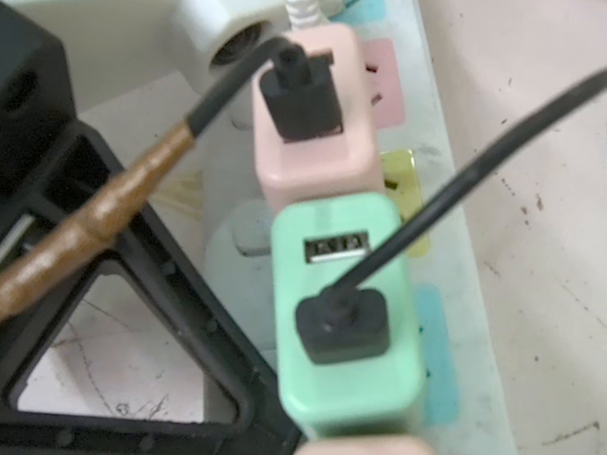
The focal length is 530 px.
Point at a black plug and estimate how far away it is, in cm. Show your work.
Pixel: (297, 89)
Edges: (264, 99), (334, 86)
Span in the image = √((334 - 264)² + (99 - 86)²) = 71 px
Real span ≈ 1.3 cm
Distance = focal length × real span / span in the image = 530 × 1.3 / 71 = 9.7 cm
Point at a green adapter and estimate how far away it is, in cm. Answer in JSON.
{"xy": [360, 396], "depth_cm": 9.0}
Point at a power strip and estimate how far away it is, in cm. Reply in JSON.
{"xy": [465, 429], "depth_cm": 13.1}
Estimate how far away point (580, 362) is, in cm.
16.1
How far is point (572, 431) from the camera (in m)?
0.154
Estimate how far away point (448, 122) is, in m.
0.199
